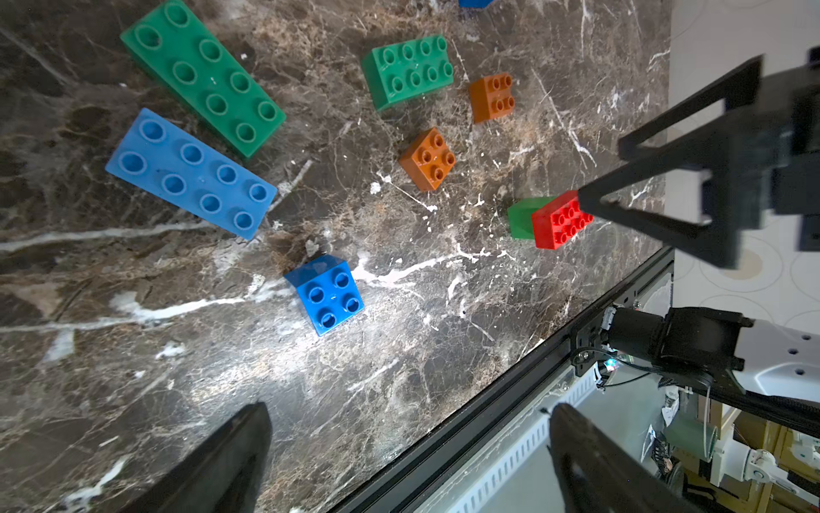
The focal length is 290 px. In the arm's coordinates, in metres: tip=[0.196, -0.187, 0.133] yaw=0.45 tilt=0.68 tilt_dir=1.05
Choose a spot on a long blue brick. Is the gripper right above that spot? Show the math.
Long blue brick: at (191, 175)
Spot straight below the gripper: (324, 336)
Gap right in the image ~ -0.057 m
Gap up in the image ~ 0.083 m
Image right, in the arm's axes = (cos(yaw), sin(yaw)) = (cos(0.45), sin(0.45)) = (0.900, 0.435)
Image up, in the arm's axes = (-sin(yaw), cos(yaw)) = (-0.435, 0.900)
Move = gap right * image right + gap up * image up = -0.057 * (0.900, 0.435) + 0.083 * (-0.435, 0.900) = (-0.087, 0.050) m
New position = tip + move = (0.196, -0.187) + (-0.087, 0.050) = (0.109, -0.137) m
Distance to move = sqrt((-0.087)**2 + 0.050**2) = 0.100 m
Lined up (within 0.02 m)? 0.100 >= 0.02, so no
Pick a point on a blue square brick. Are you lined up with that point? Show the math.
Blue square brick: at (328, 293)
Spot straight below the gripper: (324, 336)
Gap right in the image ~ 0.004 m
Gap up in the image ~ 0.024 m
Image right, in the arm's axes = (cos(yaw), sin(yaw)) = (cos(0.45), sin(0.45)) = (0.900, 0.435)
Image up, in the arm's axes = (-sin(yaw), cos(yaw)) = (-0.435, 0.900)
Move = gap right * image right + gap up * image up = 0.004 * (0.900, 0.435) + 0.024 * (-0.435, 0.900) = (-0.007, 0.023) m
New position = tip + move = (0.196, -0.187) + (-0.007, 0.023) = (0.189, -0.164) m
Distance to move = sqrt((-0.007)**2 + 0.023**2) = 0.024 m
Lined up (within 0.02 m)? 0.024 >= 0.02, so no
